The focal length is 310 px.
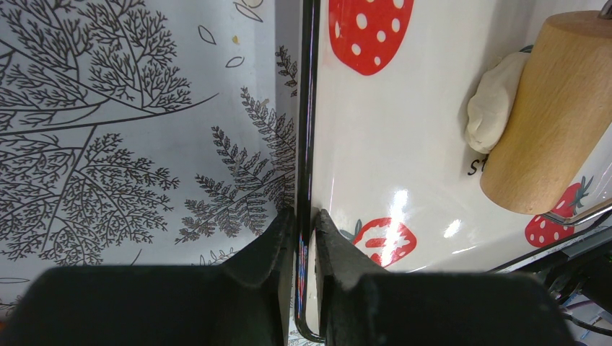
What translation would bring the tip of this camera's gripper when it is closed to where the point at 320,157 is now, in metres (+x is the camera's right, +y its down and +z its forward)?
(0.008, -0.027, -0.008)

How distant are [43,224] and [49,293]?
0.316 feet

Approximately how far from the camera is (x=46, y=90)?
8.8 centimetres

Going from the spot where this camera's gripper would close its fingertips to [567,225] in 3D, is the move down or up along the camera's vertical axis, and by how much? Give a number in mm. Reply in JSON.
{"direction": "down", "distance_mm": 31}

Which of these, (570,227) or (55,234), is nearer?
(55,234)

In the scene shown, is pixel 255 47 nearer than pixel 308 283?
Yes

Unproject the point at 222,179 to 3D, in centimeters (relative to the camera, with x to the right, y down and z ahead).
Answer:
(-3.4, 0.1, 12.6)

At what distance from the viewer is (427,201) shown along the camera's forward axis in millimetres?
193

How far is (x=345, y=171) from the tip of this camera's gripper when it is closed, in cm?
3.0

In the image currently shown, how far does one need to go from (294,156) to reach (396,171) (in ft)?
0.208

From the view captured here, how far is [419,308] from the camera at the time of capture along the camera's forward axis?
0.032m

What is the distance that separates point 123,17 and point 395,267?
0.658 feet

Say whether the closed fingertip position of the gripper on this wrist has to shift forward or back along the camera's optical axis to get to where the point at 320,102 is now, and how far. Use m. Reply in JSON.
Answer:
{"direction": "back", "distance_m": 0.021}

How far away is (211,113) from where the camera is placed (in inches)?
4.39

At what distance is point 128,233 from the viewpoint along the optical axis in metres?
0.119

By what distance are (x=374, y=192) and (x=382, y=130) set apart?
0.118 feet

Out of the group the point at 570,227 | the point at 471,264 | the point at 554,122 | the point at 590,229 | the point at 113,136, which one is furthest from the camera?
the point at 590,229

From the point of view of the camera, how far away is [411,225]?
0.198m

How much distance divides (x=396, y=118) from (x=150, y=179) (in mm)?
111

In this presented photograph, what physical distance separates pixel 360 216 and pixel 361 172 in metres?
0.029

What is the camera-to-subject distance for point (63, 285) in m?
0.033

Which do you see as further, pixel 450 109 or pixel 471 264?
pixel 471 264

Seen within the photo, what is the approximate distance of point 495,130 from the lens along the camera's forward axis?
16.3 cm

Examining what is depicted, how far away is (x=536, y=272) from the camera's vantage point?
13.29 inches

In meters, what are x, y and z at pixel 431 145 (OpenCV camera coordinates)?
(0.068, -0.017, 0.169)

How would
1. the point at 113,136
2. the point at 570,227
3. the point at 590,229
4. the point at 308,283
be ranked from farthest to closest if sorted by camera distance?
the point at 590,229 > the point at 570,227 > the point at 308,283 > the point at 113,136

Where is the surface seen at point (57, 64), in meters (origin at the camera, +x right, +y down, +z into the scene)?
(-0.071, -0.032, 0.087)
